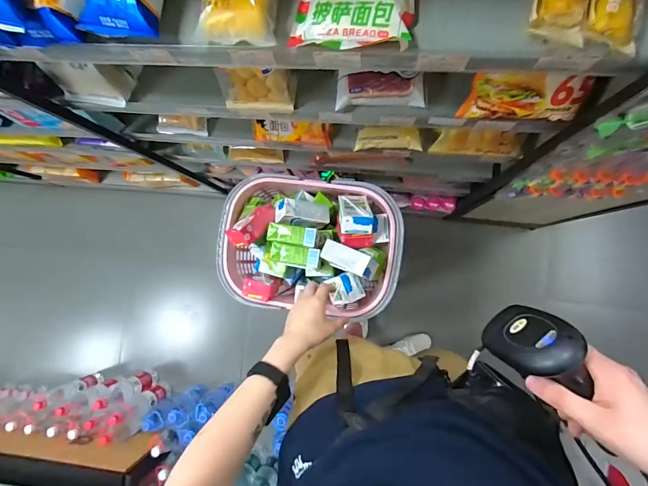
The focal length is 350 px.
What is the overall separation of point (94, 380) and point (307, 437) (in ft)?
4.843

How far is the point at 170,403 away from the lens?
139.3 centimetres

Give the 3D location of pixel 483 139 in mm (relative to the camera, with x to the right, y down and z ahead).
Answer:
(303, -197, 687)

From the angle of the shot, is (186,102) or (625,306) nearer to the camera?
(186,102)

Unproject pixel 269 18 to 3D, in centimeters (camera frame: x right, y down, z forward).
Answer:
(-6.5, -26.2, 41.6)

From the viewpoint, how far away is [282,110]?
0.604 metres

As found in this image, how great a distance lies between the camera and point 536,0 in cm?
38.5

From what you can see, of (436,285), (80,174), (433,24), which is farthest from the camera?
(436,285)

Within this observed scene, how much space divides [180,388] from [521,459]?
5.043ft

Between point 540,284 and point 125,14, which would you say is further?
point 540,284

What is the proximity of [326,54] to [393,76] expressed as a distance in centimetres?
16.5

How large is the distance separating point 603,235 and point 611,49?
140.6cm

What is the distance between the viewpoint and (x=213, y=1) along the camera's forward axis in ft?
1.340

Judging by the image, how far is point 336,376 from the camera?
56.7cm

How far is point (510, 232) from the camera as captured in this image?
1.539 meters

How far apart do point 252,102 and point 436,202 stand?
0.768m

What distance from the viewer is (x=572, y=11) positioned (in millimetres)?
371

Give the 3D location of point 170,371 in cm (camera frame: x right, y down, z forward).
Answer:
(-71.0, 59.7, 158.6)

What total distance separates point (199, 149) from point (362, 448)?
87.1 centimetres

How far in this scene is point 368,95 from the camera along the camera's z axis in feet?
1.864

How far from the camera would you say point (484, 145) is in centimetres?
69.7

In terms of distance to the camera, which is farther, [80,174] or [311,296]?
[80,174]

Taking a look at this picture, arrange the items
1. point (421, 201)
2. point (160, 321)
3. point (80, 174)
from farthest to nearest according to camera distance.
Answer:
point (160, 321) → point (80, 174) → point (421, 201)
